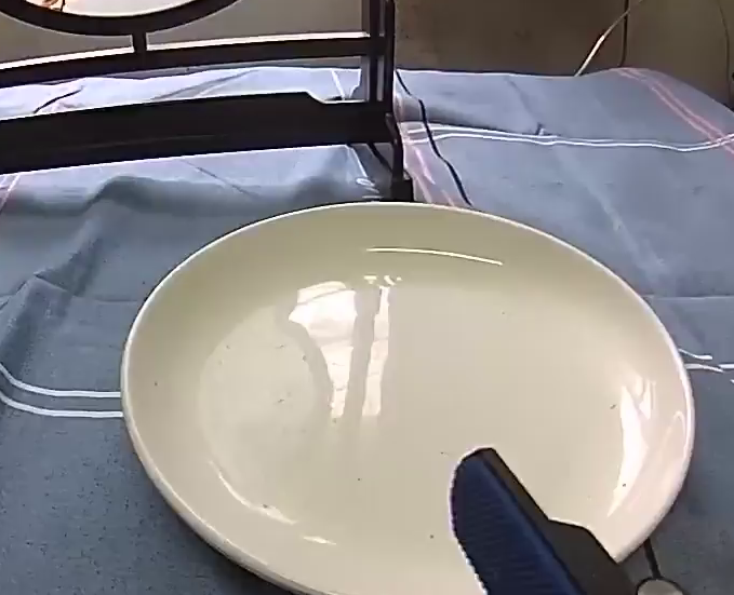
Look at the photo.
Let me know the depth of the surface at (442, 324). 13.7 inches
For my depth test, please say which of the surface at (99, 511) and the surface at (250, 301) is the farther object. the surface at (250, 301)
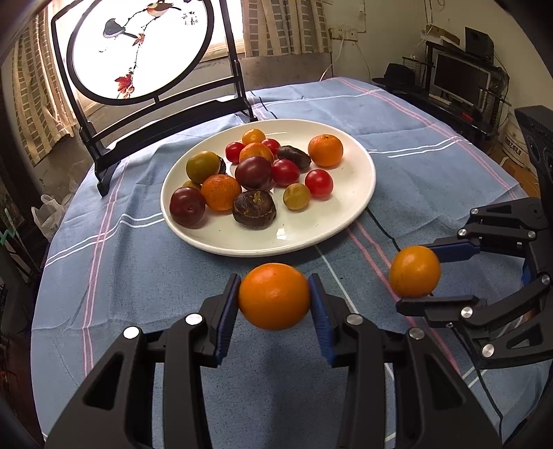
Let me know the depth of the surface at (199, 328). 2.9 inches
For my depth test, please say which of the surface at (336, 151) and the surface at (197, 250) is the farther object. the surface at (336, 151)
